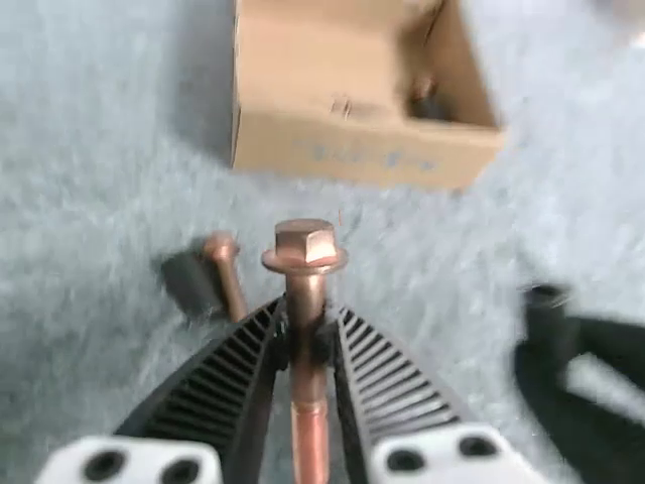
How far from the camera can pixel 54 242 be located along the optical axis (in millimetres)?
211

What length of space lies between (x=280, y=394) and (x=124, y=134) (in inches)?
6.35

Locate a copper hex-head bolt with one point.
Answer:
(304, 255)

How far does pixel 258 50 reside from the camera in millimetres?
306

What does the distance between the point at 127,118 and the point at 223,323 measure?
0.130 metres

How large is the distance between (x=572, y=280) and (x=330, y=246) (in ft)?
0.733

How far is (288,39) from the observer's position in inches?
12.56

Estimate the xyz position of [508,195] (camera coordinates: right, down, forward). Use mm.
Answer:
(121, -31, 298)

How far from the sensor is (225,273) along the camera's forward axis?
0.701 feet

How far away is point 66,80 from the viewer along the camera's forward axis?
0.841 feet

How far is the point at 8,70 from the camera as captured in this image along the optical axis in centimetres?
25.0

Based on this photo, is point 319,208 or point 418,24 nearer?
point 319,208

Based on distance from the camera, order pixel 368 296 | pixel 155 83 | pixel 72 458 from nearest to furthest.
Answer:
1. pixel 72 458
2. pixel 368 296
3. pixel 155 83

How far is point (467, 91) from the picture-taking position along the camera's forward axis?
11.66 inches

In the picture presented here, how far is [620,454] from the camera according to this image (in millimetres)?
118

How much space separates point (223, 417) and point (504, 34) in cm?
41.0

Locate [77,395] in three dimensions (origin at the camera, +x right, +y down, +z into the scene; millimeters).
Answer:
(-99, 62, 183)

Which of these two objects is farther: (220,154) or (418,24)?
(418,24)
